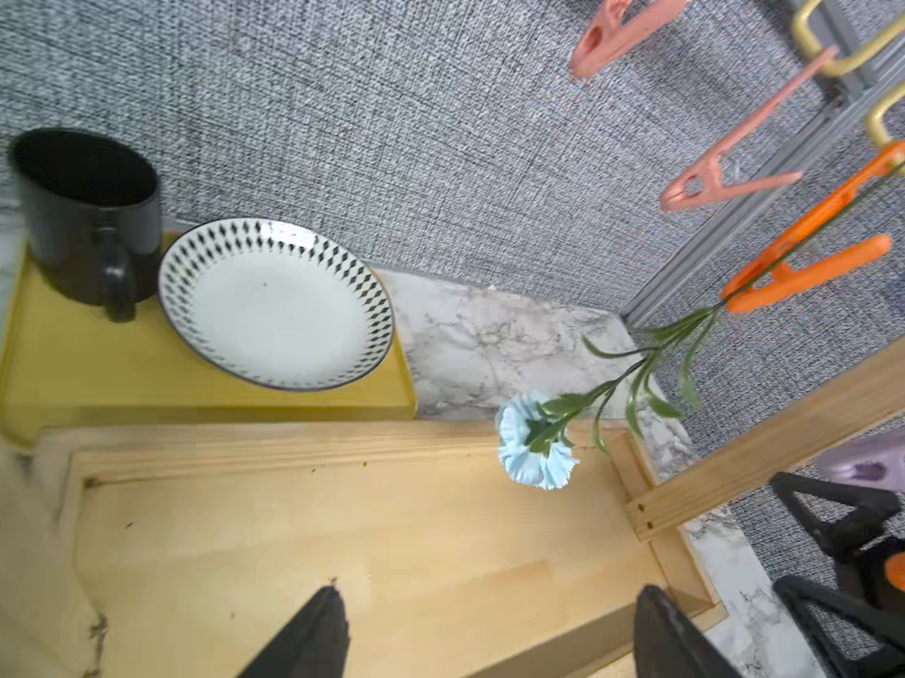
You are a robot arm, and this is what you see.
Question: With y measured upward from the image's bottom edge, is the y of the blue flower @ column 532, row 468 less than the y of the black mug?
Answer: yes

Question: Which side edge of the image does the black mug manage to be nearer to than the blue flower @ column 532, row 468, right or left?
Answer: left

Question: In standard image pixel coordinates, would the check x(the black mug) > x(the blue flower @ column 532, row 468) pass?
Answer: no

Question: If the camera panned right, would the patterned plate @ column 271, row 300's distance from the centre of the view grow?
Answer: yes

